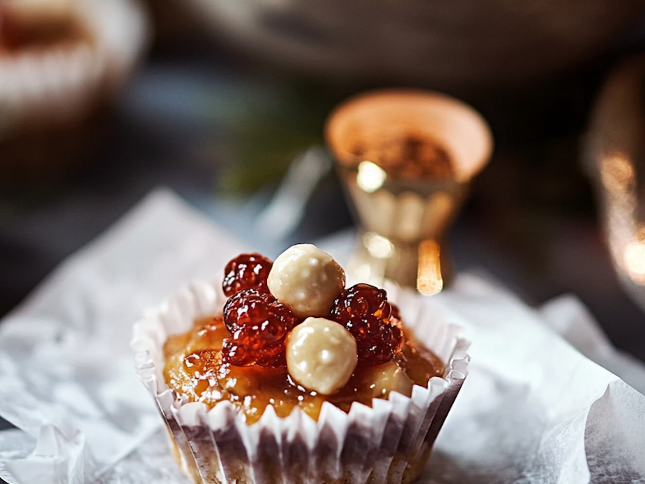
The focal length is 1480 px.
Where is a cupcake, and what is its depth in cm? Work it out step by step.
Location: (299, 382)
Edge pixels: (136, 360), (452, 400)
Size in the image = √((452 - 136)² + (400 - 360)²) = 319 px
Actual size ≈ 6.2 cm
Distance = focal length × actual size / size in the image = 1480 × 6.2 / 319 = 28.8 cm
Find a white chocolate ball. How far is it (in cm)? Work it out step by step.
Location: (306, 280)
Edge pixels: (275, 259), (334, 300)
Size in the image = √((334 - 275)² + (300 - 259)²) = 72 px
Actual size ≈ 1.4 cm
Distance = focal length × actual size / size in the image = 1480 × 1.4 / 72 = 28.8 cm
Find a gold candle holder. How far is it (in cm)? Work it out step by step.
Location: (406, 181)
Edge pixels: (404, 285), (409, 89)
Size in the image = √((409 - 404)² + (285 - 89)²) = 196 px
Actual size ≈ 4.6 cm
Distance = focal length × actual size / size in the image = 1480 × 4.6 / 196 = 34.7 cm
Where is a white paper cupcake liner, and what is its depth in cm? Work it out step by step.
Location: (301, 439)
Edge pixels: (160, 411), (438, 430)
Size in the image = √((438 - 160)² + (430 - 411)²) = 279 px
Actual size ≈ 5.5 cm
Distance = focal length × actual size / size in the image = 1480 × 5.5 / 279 = 29.2 cm
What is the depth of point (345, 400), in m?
0.288
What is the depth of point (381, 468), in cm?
29.3
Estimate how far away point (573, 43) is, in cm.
36.4
